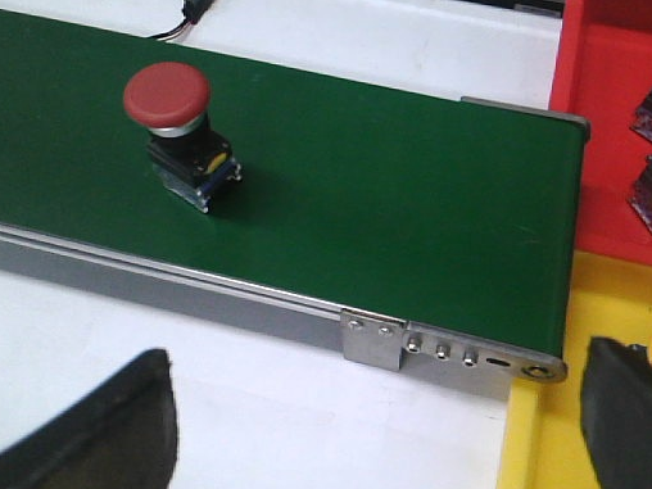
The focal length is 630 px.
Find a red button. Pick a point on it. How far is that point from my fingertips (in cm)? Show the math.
Where the fingertips would meet: at (390, 392), depth ≈ 11.7 cm
Red button: at (168, 93), depth ≈ 29.7 cm
Forward = object depth - fingertip depth = 29.7 - 11.7 = 18.0 cm
Right of the fingertips ≈ -9.9 cm
Down from the fingertips ≈ -9.1 cm
Total distance = √(forward² + right² + down²) = √(18.0² + (-9.9)² + (-9.1)²) = 22.5 cm
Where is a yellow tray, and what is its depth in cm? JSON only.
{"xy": [623, 300], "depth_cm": 38.6}
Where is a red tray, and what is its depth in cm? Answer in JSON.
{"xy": [623, 22], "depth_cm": 50.5}
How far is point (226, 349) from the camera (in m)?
0.376
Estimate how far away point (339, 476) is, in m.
0.339
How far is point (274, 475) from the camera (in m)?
0.340
